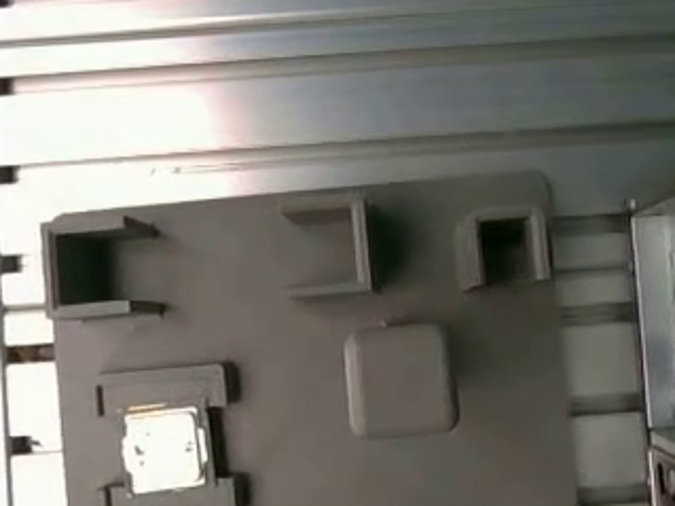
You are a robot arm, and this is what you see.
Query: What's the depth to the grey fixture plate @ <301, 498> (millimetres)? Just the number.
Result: 359
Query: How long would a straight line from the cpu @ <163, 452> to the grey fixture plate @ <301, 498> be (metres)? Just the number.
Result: 0.061
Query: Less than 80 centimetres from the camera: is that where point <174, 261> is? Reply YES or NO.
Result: YES.
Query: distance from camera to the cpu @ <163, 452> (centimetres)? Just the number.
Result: 35.3
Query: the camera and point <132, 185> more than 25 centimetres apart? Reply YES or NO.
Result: YES.
